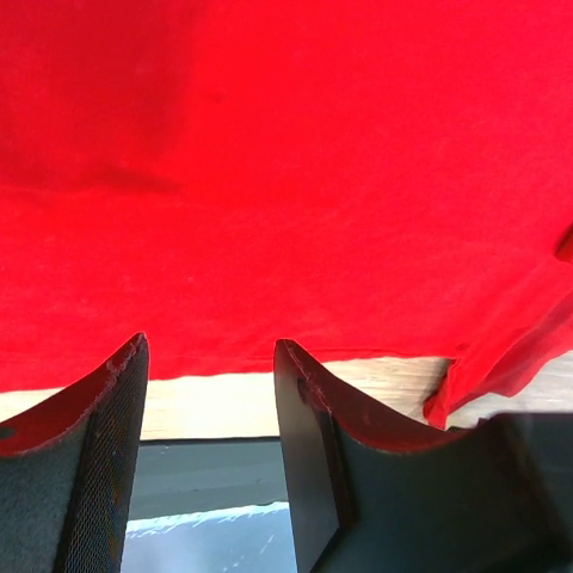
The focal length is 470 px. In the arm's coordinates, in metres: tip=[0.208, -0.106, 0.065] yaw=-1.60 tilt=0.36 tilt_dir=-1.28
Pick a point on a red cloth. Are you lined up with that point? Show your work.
Red cloth: at (351, 179)
Going straight down, the gripper lands at: (167, 243)
Gap right in the picture: about 0.081 m
Gap up in the picture: about 0.014 m
Picture right, in the arm's axes = (cos(yaw), sin(yaw)) = (cos(-1.60), sin(-1.60)) = (-0.029, -1.000)
Picture up, in the arm's axes = (-sin(yaw), cos(yaw)) = (1.000, -0.029)
Move = gap right * picture right + gap up * picture up = 0.081 * (-0.029, -1.000) + 0.014 * (1.000, -0.029) = (0.012, -0.081) m
Target = tip + move = (0.208, -0.106) + (0.012, -0.081) = (0.220, -0.187) m
Distance to move = sqrt(0.012^2 + (-0.081)^2) = 0.082 m
Lined up (within 0.02 m)? 0.082 >= 0.02, so no
